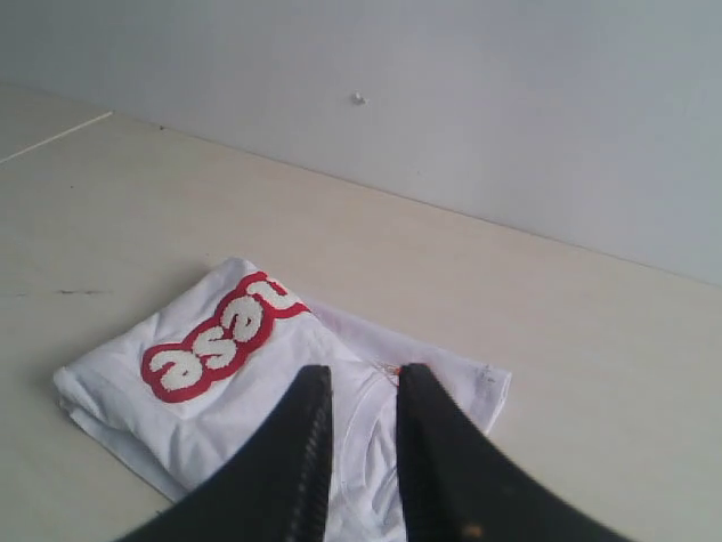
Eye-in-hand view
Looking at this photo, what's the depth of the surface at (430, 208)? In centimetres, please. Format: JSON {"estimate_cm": 73.7}
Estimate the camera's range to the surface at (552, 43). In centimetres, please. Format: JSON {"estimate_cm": 54.0}
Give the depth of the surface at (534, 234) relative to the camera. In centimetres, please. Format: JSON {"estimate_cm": 68.3}
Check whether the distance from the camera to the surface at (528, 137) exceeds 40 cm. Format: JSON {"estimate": true}
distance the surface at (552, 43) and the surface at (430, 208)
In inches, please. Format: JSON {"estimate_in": 10.1}
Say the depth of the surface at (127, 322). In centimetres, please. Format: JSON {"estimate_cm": 58.0}
